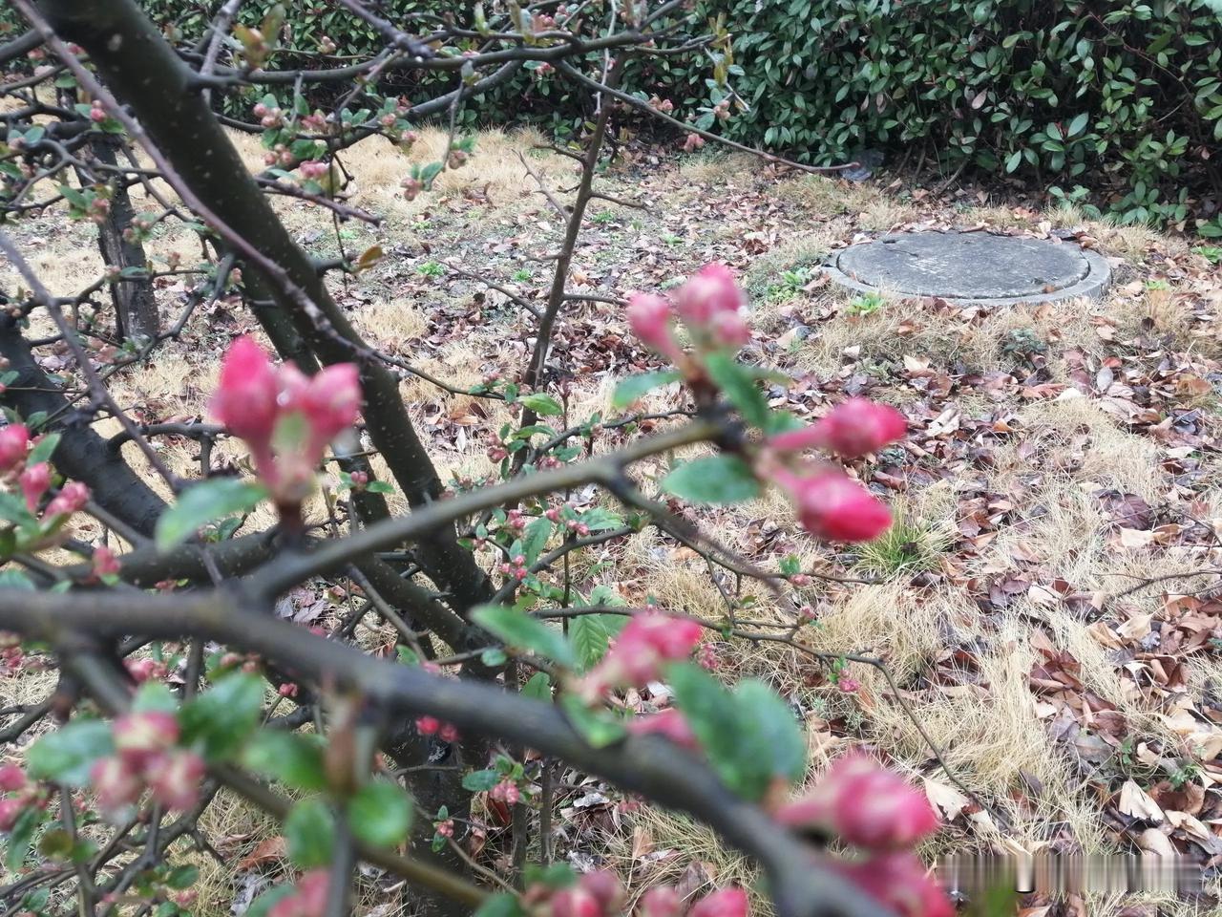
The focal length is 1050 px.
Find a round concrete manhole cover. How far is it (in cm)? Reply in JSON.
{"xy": [972, 267], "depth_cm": 283.4}
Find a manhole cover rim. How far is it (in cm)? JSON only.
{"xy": [1069, 291], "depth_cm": 258.3}
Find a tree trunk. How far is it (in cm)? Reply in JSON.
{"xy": [126, 257], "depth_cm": 227.5}
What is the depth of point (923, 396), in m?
2.300
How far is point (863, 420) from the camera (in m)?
0.623
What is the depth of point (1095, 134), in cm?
323.3
